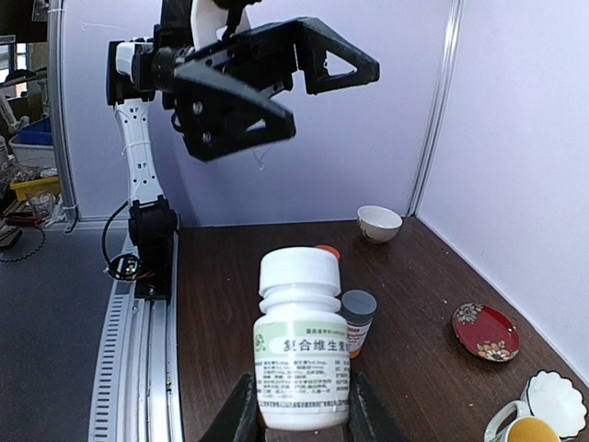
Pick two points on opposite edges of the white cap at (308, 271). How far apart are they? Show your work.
True span: about 2.4 cm
Endpoints: (260, 272), (337, 271)
Apparent span = sqrt((337 - 260)^2 + (272 - 271)^2) = 77 px
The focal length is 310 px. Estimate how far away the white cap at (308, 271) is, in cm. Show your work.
Distance from the camera = focal length * true span / apparent span = 310 * 2.4 / 77 = 9.7 cm
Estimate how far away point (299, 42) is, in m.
0.225
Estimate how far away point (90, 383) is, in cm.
33.3
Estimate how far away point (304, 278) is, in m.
0.088
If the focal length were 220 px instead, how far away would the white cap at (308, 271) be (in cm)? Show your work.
Distance from the camera = focal length * true span / apparent span = 220 * 2.4 / 77 = 6.9 cm
